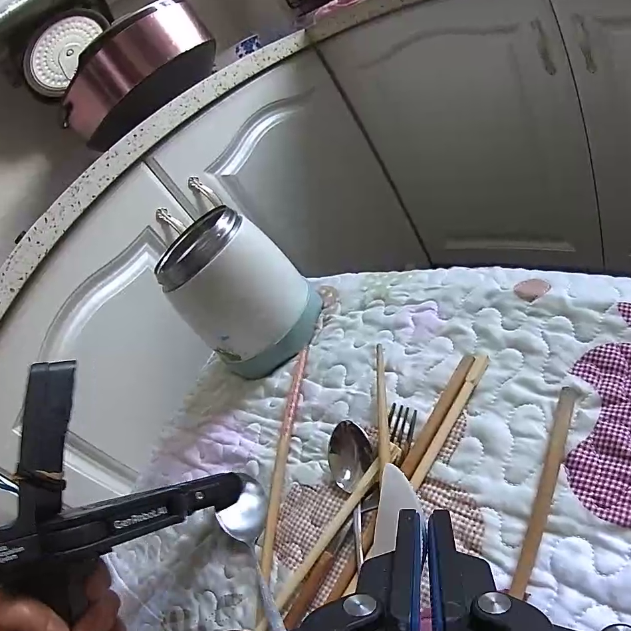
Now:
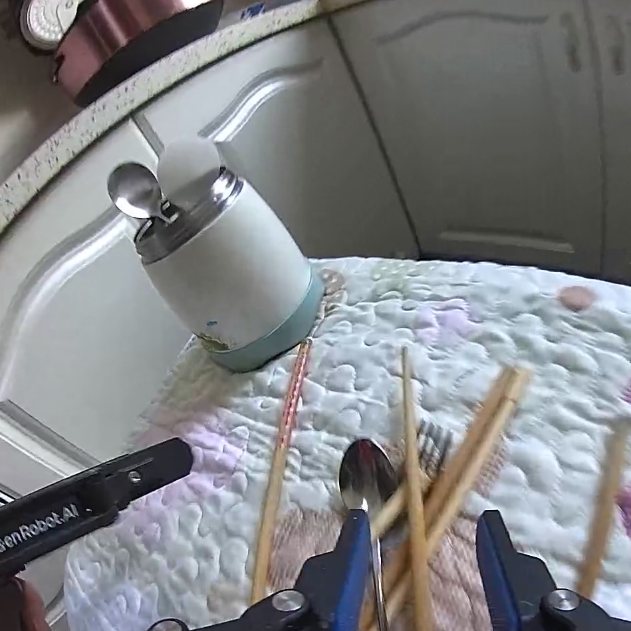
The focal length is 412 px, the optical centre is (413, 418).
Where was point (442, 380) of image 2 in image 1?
[414, 370]
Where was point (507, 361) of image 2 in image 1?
[469, 349]
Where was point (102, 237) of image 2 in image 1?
[126, 270]
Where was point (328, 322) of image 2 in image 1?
[325, 331]
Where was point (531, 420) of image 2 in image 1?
[488, 397]
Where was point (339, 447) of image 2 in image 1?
[330, 432]
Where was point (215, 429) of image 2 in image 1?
[232, 428]
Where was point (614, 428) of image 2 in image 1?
[561, 399]
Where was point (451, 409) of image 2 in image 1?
[422, 394]
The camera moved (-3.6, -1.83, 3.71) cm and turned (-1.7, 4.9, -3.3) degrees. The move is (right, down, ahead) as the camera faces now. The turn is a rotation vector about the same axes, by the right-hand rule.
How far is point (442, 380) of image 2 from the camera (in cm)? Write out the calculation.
In image 1: (414, 370)
Lens distortion: small
With the camera's turn undone = (414, 370) rotated by (1.7, -4.9, 3.3) degrees = (382, 357)
Parallax in x = 382 − 442 = -60 px
Pixels from centre = 382 − 413 = -31 px
Depth = (focal length × move right − pixels from centre × move ahead) ÷ parallax = (412 × (-3.6) − (-31) × 3.71) ÷ (-60) = (-1483.2 − (-115.01)) ÷ (-60) = -1368.19 ÷ (-60) = 22.8 cm
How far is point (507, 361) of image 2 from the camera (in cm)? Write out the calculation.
In image 1: (469, 349)
Lens distortion: small
With the camera's turn undone = (469, 349) rotated by (1.7, -4.9, 3.3) degrees = (438, 339)
Parallax in x = 438 − 507 = -69 px
Pixels from centre = 438 − 413 = 25 px
Depth = (focal length × move right − pixels from centre × move ahead) ÷ parallax = (412 × (-3.6) − 25 × 3.71) ÷ (-69) = (-1483.2 − 92.75) ÷ (-69) = -1575.95 ÷ (-69) = 22.8 cm
